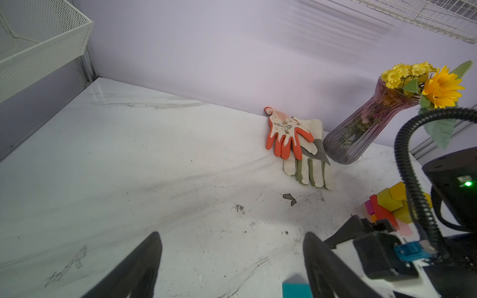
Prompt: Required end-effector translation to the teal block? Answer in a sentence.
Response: You'd move 8.8 cm to the right, 20.9 cm down and 7.6 cm forward.

